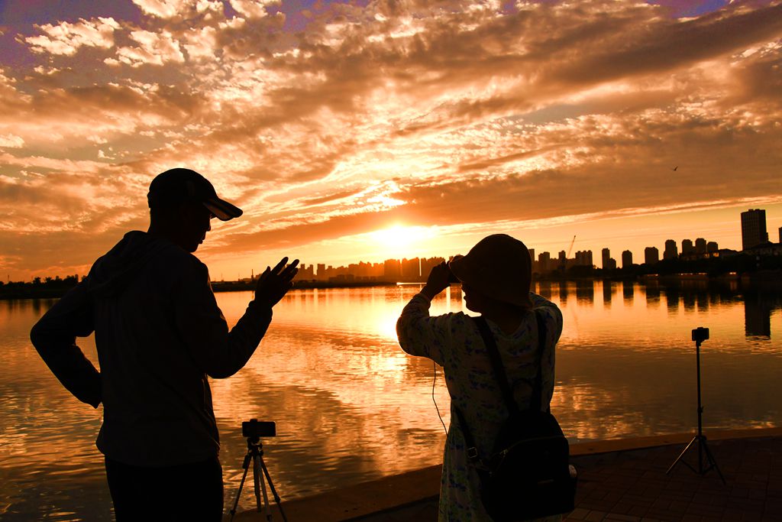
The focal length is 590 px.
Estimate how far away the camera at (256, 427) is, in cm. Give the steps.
Opposite edges: (241, 428), (276, 428)
Actual size ≈ 24.6 cm
Apparent size = 276 − 241 = 35 px
Distance from the camera = focal length × actual size / apparent size = 590 × 24.6 / 35 = 414.7 cm
